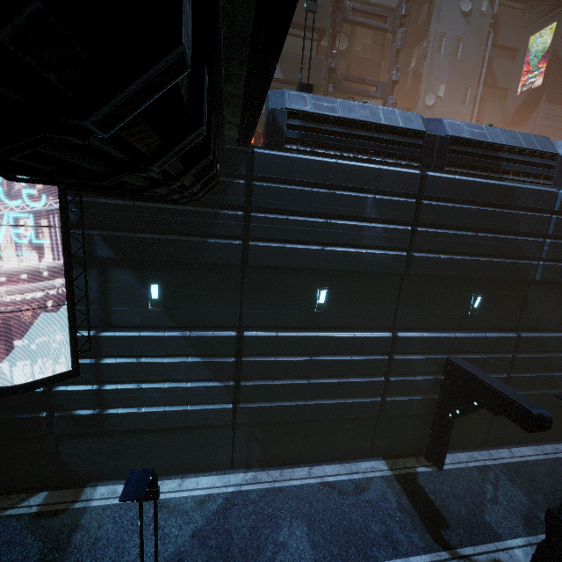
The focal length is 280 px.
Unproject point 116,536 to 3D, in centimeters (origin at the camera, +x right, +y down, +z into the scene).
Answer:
(-505, 783, 862)

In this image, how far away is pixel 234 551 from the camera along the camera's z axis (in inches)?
335

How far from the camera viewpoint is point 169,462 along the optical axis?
10578 millimetres

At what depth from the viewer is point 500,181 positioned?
35.4ft

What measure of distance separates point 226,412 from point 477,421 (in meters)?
11.6

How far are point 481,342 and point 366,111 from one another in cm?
1031

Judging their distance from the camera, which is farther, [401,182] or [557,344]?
[557,344]

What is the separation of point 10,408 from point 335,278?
11.4m

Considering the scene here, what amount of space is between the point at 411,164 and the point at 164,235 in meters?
8.80

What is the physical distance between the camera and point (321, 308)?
34.0 feet

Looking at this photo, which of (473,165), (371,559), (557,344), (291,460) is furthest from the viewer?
(557,344)

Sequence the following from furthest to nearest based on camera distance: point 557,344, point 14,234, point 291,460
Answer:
point 557,344, point 291,460, point 14,234

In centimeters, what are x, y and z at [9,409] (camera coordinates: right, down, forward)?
(-859, 407, 888)

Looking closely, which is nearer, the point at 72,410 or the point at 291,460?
the point at 72,410

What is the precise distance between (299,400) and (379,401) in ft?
11.1

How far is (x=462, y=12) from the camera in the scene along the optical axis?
2081cm

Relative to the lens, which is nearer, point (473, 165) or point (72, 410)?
point (72, 410)

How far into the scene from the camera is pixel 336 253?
9.76 m

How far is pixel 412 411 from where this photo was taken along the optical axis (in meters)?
11.9

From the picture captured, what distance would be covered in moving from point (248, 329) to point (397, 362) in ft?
20.1

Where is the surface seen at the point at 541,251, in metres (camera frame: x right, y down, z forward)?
(10.67, -1.21, 11.52)

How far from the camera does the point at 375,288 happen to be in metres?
10.6

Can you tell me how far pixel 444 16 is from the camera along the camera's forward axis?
20641 mm
